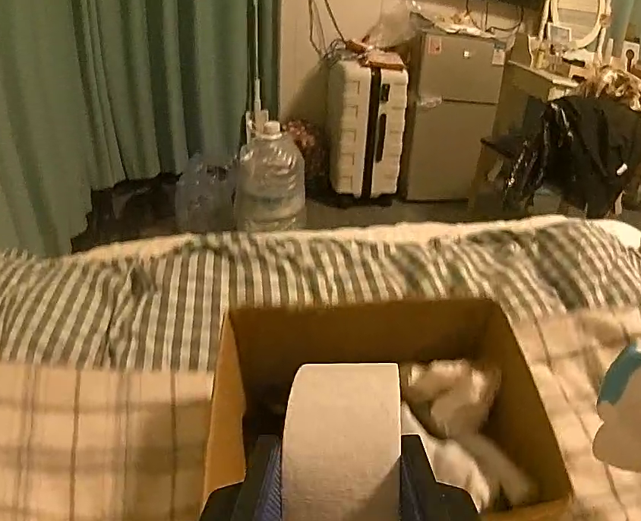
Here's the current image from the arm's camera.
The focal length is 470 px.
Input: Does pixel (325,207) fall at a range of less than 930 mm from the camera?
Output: no
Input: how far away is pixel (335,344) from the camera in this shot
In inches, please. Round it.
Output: approximately 14 in
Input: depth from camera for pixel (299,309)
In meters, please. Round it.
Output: approximately 0.34 m
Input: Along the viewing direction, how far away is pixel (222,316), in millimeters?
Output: approximately 460 mm
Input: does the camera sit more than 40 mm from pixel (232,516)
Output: yes
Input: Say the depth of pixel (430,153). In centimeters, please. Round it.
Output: approximately 196 cm
